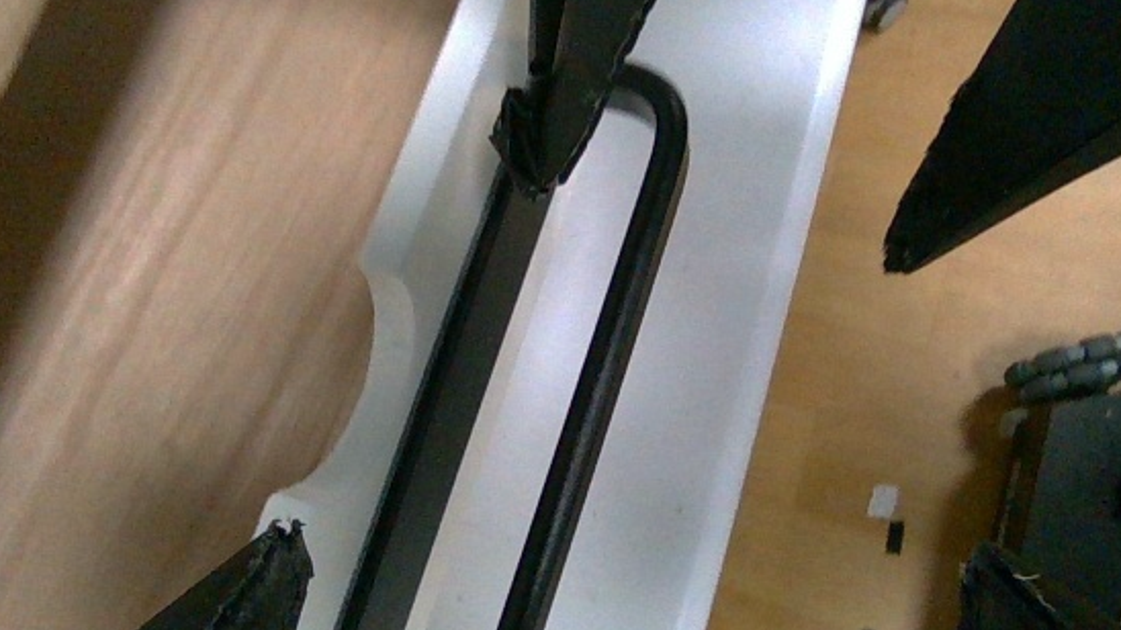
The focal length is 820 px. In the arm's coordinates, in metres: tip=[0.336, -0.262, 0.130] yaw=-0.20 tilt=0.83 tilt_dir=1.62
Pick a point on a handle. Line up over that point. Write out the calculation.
Handle: at (581, 453)
Going straight down, the gripper lands at: (709, 576)
Offset right in the picture ≈ -0.015 m
Offset up in the picture ≈ 0.018 m
Picture right, in the arm's axes = (cos(yaw), sin(yaw)) = (cos(-0.20), sin(-0.20)) = (0.980, -0.199)
Picture up, in the arm's axes = (-sin(yaw), cos(yaw)) = (0.199, 0.980)
Move = offset right × picture right + offset up × picture up = -0.015 × (0.980, -0.199) + 0.018 × (0.199, 0.980) = (-0.011, 0.021) m
Goal = tip + move = (0.336, -0.262) + (-0.011, 0.021) = (0.325, -0.241) m
Length of the move = √((-0.011)² + 0.021²) = 0.024 m
Lined up already (within 0.02 m)? 0.024 ≥ 0.02, so no
